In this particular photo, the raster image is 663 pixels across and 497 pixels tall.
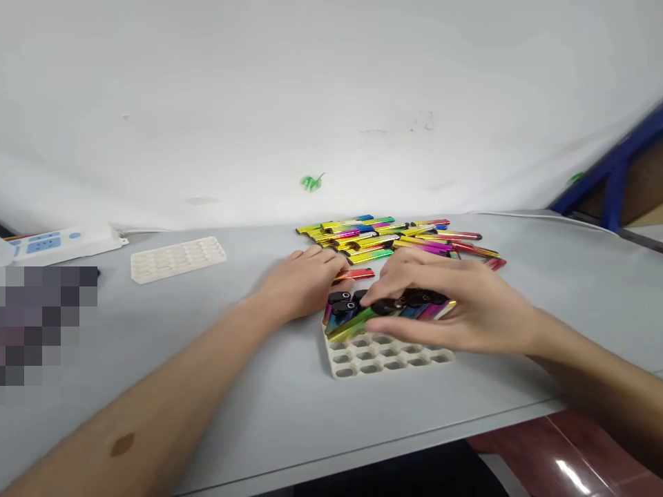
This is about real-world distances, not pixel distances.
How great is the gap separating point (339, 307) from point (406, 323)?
0.191 ft

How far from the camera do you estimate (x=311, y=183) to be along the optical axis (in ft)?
1.271

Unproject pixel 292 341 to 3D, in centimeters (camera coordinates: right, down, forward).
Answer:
(-4.2, 12.9, 22.9)

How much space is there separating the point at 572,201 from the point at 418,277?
71.0 centimetres

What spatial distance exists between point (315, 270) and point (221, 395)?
15.3 cm

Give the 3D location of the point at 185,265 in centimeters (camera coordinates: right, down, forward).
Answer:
(-20.8, 3.3, 29.8)

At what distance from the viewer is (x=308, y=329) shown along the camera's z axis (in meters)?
0.239

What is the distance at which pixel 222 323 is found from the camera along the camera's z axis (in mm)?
195

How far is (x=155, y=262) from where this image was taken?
296 millimetres

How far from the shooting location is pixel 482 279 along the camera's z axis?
135 millimetres

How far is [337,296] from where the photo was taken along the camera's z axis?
192 millimetres

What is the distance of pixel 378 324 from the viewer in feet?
0.464

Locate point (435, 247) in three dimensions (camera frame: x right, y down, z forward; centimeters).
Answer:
(16.8, -0.3, 37.1)

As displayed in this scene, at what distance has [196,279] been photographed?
0.285 metres

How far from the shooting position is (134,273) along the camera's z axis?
275 millimetres
